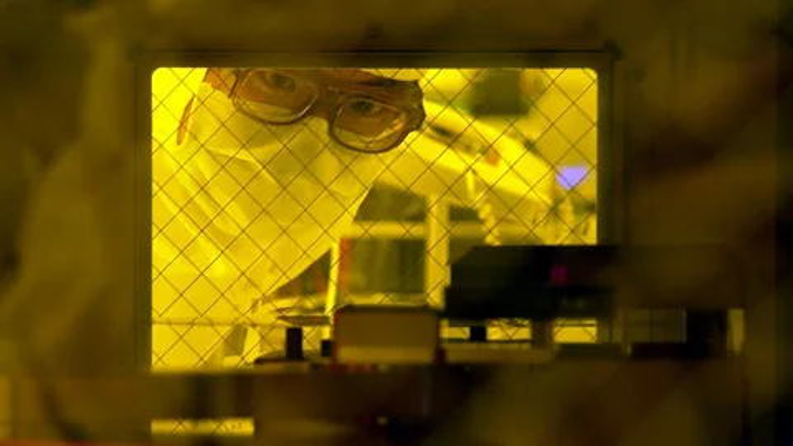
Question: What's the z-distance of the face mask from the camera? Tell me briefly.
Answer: About 1118 mm from the camera.

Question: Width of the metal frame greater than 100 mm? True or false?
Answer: true

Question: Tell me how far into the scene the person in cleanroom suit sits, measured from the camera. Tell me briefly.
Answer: Its depth is about 1118 mm.

